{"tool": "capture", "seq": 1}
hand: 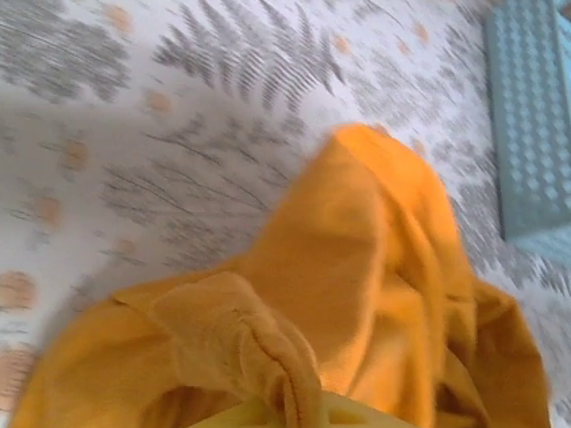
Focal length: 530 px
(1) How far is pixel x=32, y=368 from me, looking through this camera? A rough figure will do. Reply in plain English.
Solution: Roughly 0.24 m.
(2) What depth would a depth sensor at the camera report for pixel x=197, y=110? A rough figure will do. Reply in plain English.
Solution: Close to 0.33 m.
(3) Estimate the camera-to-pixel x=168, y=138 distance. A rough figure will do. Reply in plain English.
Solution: The depth is 0.31 m.
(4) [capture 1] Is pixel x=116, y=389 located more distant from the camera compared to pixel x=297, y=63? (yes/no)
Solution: no
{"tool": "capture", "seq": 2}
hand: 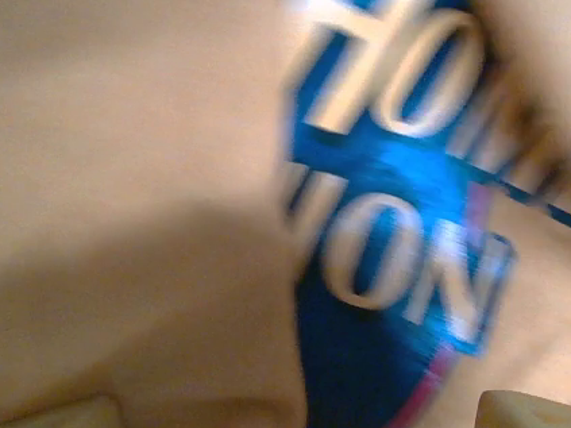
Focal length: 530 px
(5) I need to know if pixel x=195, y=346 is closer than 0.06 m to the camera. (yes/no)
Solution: no
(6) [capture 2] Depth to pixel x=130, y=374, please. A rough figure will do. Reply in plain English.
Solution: The depth is 0.09 m.
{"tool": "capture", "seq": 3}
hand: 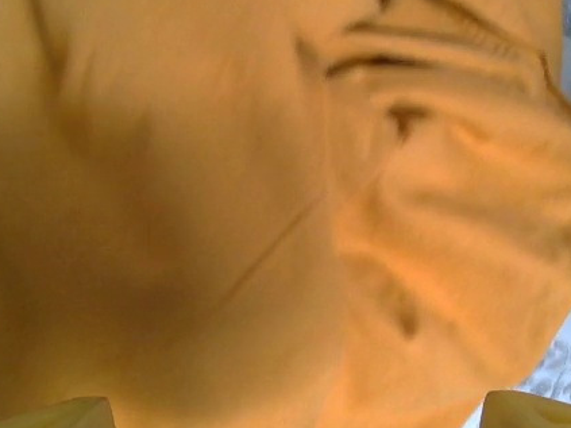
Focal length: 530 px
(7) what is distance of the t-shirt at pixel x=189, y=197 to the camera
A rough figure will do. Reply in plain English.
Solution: I'd say 0.15 m.
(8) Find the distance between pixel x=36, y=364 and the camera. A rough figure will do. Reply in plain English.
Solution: It's roughly 0.14 m from the lens.
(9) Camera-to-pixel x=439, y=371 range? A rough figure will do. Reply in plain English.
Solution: It's 0.22 m away.
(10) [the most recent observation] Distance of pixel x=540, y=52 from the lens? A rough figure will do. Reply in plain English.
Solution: 0.27 m or so.
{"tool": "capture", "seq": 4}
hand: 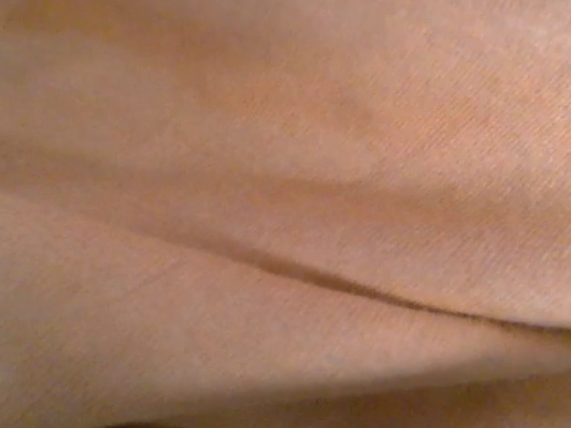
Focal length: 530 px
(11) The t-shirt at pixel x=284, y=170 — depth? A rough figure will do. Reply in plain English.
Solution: Around 0.08 m.
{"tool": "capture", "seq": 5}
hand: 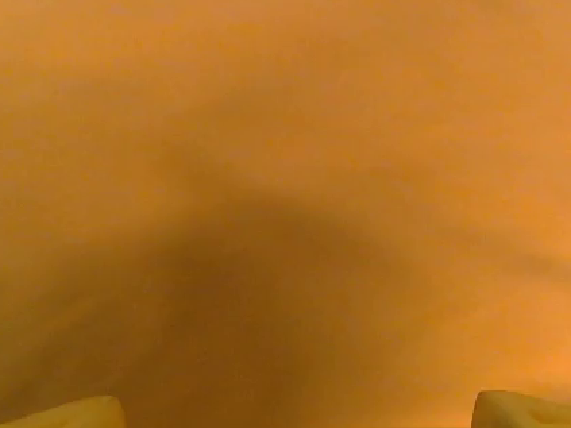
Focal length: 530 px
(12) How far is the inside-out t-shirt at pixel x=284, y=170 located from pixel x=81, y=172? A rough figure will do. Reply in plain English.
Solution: My estimate is 0.07 m.
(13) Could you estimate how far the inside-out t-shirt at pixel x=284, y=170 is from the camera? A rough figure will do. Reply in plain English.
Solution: The camera is 0.18 m from the inside-out t-shirt at pixel x=284, y=170.
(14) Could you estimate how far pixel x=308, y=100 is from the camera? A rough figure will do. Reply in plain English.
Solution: It's roughly 0.18 m from the lens.
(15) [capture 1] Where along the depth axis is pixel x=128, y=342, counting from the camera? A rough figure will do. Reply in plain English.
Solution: Somewhere near 0.24 m.
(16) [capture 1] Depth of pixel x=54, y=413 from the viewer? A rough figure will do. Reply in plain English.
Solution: That's 0.22 m.
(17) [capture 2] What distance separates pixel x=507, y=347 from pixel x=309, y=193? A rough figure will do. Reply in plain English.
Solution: I'd say 0.06 m.
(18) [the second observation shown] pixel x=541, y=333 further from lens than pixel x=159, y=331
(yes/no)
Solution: yes
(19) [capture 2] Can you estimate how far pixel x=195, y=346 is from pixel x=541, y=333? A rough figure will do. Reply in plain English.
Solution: Best guess: 0.08 m.
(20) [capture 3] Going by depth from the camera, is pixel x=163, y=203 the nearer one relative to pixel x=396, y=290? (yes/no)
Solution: yes
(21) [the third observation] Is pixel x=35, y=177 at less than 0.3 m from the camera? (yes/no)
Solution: yes
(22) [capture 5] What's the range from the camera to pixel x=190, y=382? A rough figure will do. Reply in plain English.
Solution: I'd say 0.17 m.
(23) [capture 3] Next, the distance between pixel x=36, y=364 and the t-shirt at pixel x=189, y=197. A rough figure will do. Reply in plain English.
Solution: Close to 0.06 m.
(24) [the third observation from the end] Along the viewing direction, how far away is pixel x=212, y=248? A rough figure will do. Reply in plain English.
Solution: About 0.15 m from the camera.
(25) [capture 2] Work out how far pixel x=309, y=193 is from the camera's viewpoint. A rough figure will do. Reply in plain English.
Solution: Somewhere near 0.10 m.
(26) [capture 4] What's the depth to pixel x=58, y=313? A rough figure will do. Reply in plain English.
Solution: 0.06 m.
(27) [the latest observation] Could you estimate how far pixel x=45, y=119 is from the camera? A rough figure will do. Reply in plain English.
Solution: 0.19 m.
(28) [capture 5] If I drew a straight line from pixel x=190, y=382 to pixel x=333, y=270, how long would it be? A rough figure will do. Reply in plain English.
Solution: Somewhere around 0.06 m.
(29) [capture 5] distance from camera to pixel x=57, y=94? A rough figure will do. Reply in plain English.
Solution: Approximately 0.19 m.
